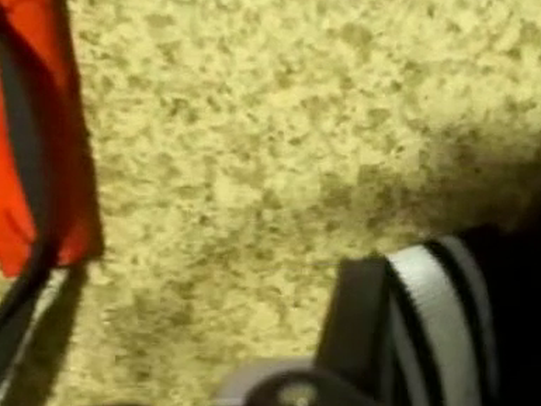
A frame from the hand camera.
(1) How far into the scene is the point at (491, 138), counting from the camera? Tell me briefly.
Solution: Roughly 0.326 m from the viewpoint.
(2) What's the camera depth reading for the point at (137, 58)? Tell me briefly.
Solution: Depth: 0.334 m.
(3) Looking at this photo, what's the depth of the point at (110, 47)? Answer in a sentence.
Solution: It's roughly 0.334 m from the lens.
(4) depth of the point at (392, 151)
Tell me briefly.
Solution: Close to 0.332 m.
